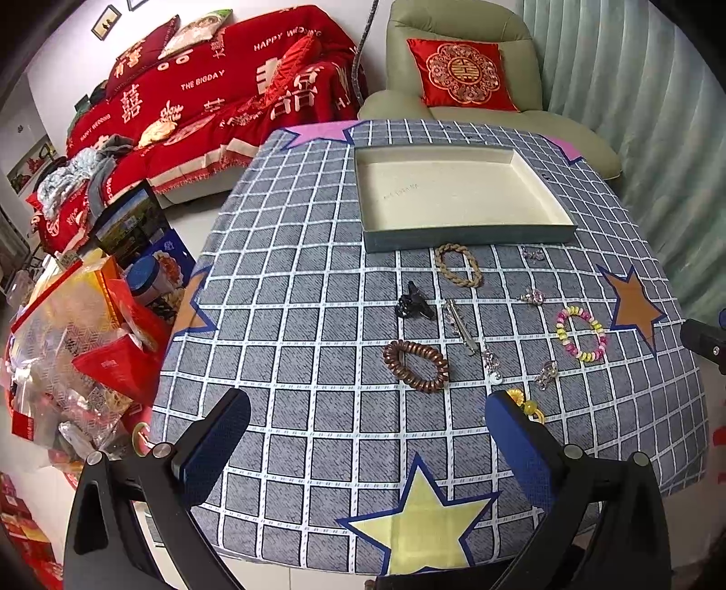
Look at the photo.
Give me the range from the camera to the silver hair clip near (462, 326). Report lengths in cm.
25.8 cm
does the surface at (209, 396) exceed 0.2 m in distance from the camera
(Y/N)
Y
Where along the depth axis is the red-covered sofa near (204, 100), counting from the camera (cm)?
107.1 cm
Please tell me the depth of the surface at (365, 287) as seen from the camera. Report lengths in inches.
11.6 in
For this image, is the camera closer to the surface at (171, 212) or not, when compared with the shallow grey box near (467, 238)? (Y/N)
N
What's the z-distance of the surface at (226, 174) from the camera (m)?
1.027 m
